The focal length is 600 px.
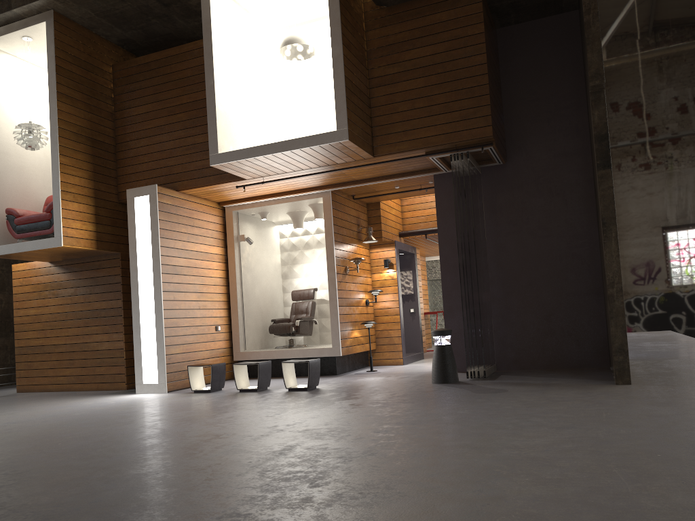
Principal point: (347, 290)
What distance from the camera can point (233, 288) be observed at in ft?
34.2

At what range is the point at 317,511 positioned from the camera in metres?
2.77

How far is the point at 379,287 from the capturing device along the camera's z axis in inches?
443

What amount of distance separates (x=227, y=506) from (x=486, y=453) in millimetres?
1624

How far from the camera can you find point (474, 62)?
25.2ft

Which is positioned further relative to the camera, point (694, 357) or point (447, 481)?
point (694, 357)

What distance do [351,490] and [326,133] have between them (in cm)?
525

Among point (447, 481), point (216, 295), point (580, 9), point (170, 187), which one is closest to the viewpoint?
point (447, 481)

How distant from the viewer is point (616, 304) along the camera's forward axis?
21.1 feet

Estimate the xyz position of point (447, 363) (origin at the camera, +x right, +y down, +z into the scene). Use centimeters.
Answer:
(127, 93, 766)

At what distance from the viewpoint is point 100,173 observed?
9.48 m

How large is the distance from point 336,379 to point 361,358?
6.10 ft

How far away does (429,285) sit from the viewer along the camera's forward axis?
19.4m

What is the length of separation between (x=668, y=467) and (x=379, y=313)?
819 cm

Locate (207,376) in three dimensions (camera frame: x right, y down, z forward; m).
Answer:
(-2.26, 1.39, 9.70)

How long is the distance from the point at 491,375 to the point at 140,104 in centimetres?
690

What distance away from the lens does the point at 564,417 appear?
4721 mm

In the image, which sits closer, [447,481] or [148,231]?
[447,481]

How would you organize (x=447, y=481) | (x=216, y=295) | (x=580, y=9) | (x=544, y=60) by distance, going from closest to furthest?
(x=447, y=481) < (x=580, y=9) < (x=544, y=60) < (x=216, y=295)

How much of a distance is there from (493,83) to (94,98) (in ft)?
20.1

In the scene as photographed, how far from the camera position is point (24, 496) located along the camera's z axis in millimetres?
3390

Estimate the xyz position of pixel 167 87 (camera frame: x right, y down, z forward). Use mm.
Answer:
(-2844, -3212, 9489)
